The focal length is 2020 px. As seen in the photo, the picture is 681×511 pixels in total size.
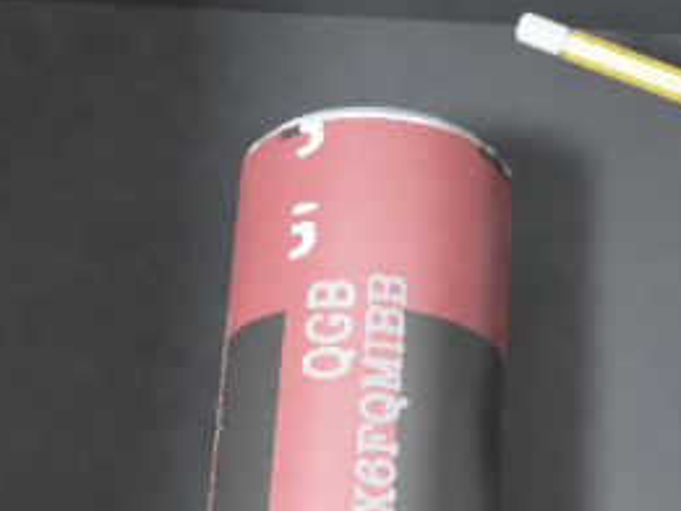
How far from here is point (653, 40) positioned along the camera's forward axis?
1.808ft

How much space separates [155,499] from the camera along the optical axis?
49.4 centimetres

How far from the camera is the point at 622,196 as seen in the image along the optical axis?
20.85 inches

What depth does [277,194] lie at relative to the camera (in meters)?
0.466

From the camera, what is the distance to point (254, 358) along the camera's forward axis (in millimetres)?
450

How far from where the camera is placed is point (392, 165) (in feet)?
1.507

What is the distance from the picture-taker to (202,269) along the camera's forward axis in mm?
521

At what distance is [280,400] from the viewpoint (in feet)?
1.441
